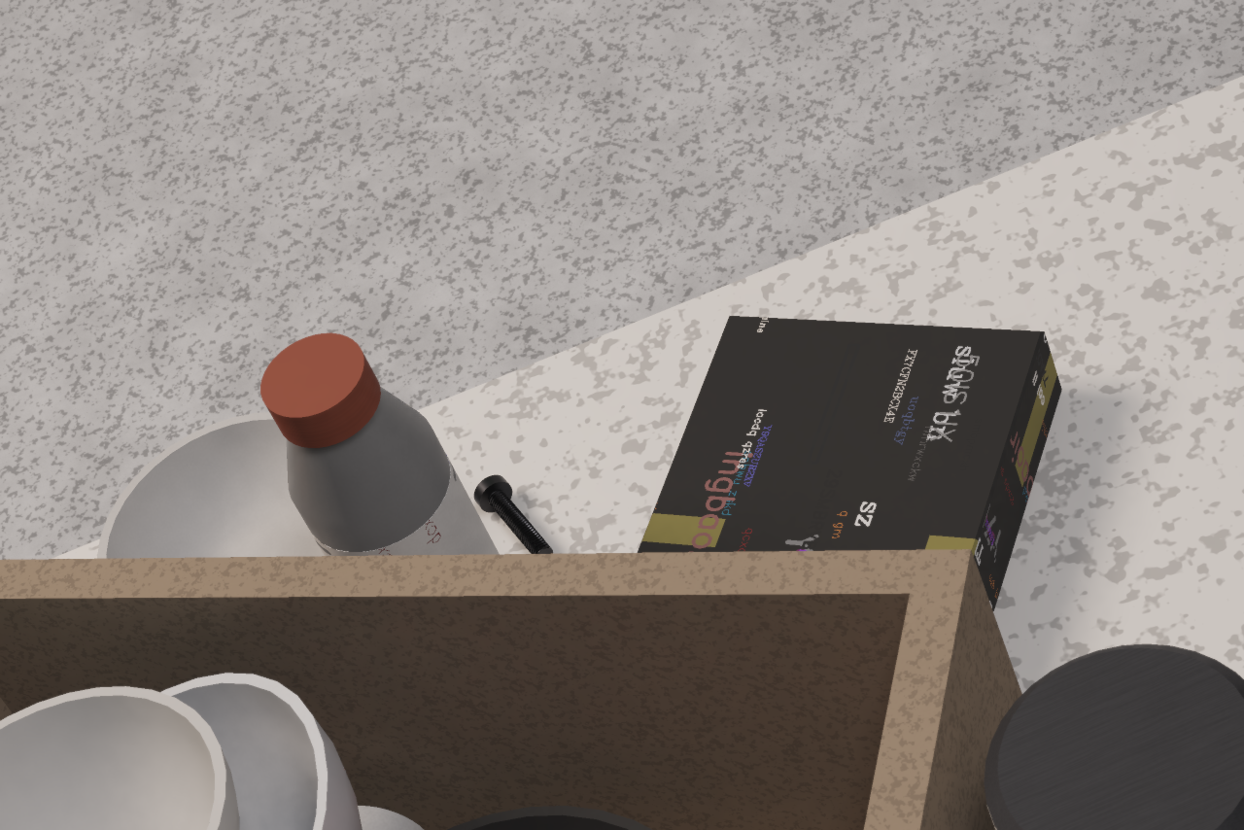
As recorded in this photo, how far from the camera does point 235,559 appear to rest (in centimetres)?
83.4

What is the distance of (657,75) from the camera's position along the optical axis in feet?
7.507

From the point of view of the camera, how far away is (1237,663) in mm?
866

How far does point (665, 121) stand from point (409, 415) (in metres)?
1.388

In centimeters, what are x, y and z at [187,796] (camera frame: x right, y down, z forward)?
(-11.3, 9.9, 82.9)

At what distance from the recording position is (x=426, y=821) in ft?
2.937

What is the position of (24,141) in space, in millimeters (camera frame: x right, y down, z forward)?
(-459, -210, 2458)

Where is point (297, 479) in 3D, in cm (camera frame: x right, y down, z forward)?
(-8.9, 1.8, 87.9)

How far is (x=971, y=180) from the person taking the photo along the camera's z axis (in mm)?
2126

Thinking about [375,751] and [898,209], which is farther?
[898,209]

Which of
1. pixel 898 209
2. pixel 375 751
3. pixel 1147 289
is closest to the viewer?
pixel 375 751

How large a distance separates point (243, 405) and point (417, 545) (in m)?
1.322

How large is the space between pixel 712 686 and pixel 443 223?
1.466 meters

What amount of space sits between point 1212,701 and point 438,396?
1.456 metres

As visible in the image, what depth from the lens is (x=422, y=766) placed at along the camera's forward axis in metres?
0.872

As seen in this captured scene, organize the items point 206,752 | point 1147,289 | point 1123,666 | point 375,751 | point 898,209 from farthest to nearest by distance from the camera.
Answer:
1. point 898,209
2. point 1147,289
3. point 375,751
4. point 206,752
5. point 1123,666

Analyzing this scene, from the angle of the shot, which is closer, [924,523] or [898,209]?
[924,523]

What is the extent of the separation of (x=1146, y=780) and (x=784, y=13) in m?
1.629

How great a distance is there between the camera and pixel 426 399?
7.037 ft

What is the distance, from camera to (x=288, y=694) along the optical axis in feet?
2.637

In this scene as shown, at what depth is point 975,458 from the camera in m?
0.903

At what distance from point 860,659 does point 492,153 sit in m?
1.528

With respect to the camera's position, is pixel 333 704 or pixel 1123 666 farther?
pixel 333 704
